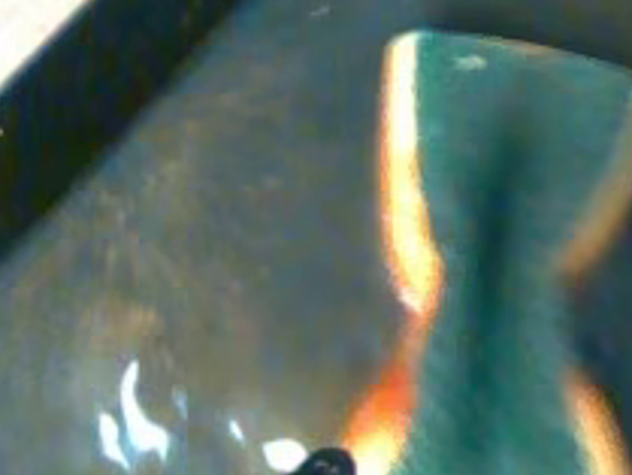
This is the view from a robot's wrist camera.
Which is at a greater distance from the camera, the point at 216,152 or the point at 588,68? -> The point at 216,152.
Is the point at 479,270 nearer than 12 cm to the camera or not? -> No.
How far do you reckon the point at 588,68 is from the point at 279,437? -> 9.8 cm.
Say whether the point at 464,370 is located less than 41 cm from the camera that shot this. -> Yes.
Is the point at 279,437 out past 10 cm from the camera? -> Yes.
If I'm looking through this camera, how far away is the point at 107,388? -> 21.7 cm.
